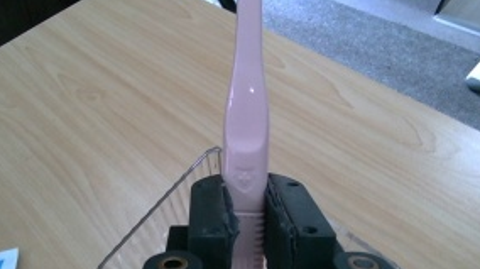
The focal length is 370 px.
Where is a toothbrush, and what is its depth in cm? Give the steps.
Pixel: (245, 112)
Edge pixels: (224, 184), (265, 184)
Apparent size = 265 - 224 = 41 px
Physical size: about 1.1 cm
Distance = focal length * physical size / apparent size = 370 * 1.1 / 41 = 9.9 cm
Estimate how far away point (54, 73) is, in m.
0.413
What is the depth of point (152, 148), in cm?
34.4
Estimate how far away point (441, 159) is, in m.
0.314
